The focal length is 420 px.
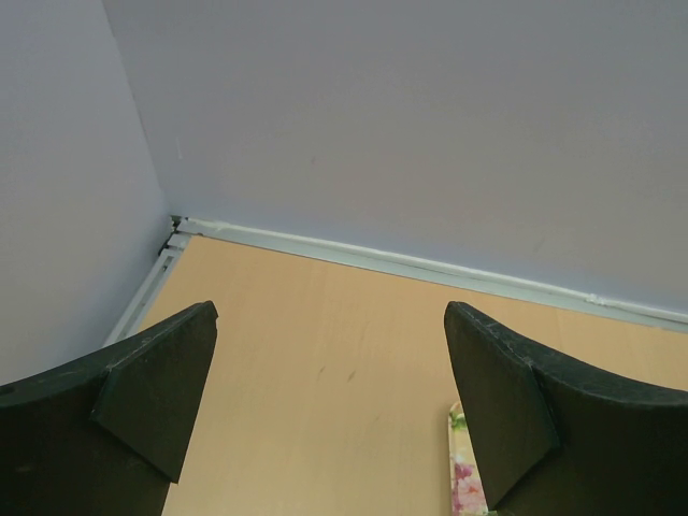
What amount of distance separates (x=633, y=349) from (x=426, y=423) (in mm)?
297

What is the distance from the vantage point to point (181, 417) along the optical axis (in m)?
0.12

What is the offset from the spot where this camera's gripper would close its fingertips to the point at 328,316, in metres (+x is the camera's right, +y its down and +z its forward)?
(-0.017, 0.048, 0.368)

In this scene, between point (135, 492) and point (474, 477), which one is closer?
point (135, 492)

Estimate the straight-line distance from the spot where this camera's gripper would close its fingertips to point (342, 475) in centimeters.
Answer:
31.2

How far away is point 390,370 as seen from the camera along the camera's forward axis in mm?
478

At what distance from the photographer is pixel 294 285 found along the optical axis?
54.3 cm

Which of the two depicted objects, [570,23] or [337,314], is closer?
[570,23]

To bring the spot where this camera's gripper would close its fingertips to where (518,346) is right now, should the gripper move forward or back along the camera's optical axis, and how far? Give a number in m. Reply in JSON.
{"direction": "back", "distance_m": 0.050}

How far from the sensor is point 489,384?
0.355 ft

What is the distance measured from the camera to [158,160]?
1.799ft

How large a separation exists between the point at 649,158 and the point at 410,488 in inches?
15.97

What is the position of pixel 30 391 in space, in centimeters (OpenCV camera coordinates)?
(-5.5, 2.2, 7.3)

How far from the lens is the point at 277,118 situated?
46.9 centimetres

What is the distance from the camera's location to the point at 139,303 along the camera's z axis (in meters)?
0.53

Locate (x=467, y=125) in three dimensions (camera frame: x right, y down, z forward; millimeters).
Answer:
(124, -143, 432)

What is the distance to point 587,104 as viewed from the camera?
1.294 feet

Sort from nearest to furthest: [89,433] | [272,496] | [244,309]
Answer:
[89,433] < [272,496] < [244,309]

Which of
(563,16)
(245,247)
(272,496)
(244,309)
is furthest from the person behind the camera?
(245,247)

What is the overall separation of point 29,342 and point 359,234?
38.7cm

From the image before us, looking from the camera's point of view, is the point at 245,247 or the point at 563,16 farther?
the point at 245,247

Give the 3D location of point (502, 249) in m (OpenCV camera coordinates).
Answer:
(0.204, -0.018, 0.550)

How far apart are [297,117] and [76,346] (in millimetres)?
355

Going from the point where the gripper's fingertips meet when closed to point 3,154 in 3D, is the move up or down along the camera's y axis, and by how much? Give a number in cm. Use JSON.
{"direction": "up", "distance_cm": 10.5}

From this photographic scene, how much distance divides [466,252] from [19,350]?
0.51 metres

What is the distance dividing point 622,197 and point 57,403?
21.11 inches

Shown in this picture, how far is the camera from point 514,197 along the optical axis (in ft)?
1.60
